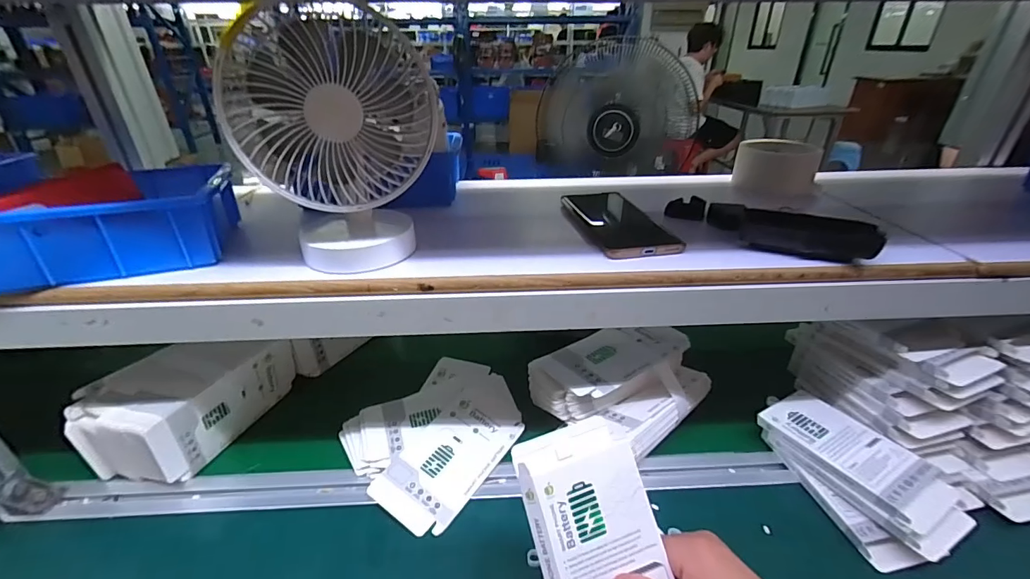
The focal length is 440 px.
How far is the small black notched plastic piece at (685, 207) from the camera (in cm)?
50.0
